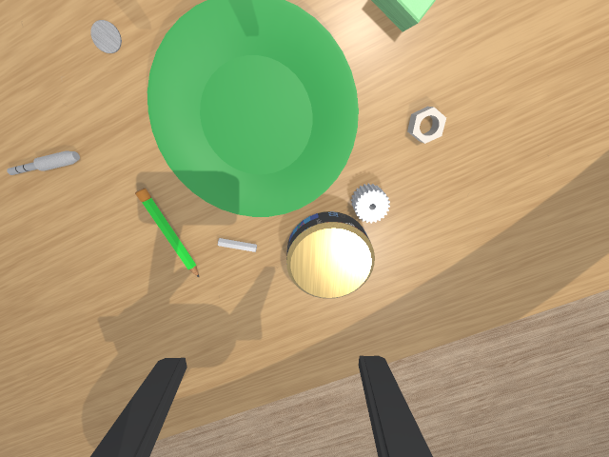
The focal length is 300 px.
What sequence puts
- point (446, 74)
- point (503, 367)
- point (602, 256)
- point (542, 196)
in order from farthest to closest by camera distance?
point (503, 367), point (602, 256), point (542, 196), point (446, 74)

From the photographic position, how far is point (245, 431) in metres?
1.69

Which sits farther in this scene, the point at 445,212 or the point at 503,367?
the point at 503,367

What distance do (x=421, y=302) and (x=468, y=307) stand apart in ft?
0.19

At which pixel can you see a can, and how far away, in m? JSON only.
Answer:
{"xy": [329, 255], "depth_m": 0.277}

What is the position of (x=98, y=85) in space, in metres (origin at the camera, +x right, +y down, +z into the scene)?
(-0.170, -0.118, 0.245)

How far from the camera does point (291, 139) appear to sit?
26.3 centimetres

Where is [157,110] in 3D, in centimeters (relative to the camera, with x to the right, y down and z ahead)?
(-11.9, -9.5, 23.9)

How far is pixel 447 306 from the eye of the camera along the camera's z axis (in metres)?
0.35

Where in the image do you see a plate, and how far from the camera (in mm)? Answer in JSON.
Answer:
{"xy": [252, 106], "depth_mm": 251}

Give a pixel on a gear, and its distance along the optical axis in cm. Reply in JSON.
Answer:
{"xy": [369, 197], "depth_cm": 26.9}

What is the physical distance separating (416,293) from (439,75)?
224 mm

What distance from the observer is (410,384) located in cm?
155.5

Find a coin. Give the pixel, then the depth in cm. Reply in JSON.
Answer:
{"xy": [106, 36], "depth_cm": 23.0}

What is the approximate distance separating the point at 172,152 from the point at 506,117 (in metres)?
0.29

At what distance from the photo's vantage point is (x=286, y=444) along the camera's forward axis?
174.6 centimetres

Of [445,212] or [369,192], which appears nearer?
[369,192]

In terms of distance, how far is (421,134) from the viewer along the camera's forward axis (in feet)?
0.83

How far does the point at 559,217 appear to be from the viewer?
30.5cm

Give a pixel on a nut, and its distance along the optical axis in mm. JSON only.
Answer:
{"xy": [434, 128], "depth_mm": 259}

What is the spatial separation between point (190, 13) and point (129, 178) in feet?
0.49

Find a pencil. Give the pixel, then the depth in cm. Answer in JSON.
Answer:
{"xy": [166, 229], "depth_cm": 29.0}

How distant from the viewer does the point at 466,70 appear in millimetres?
247
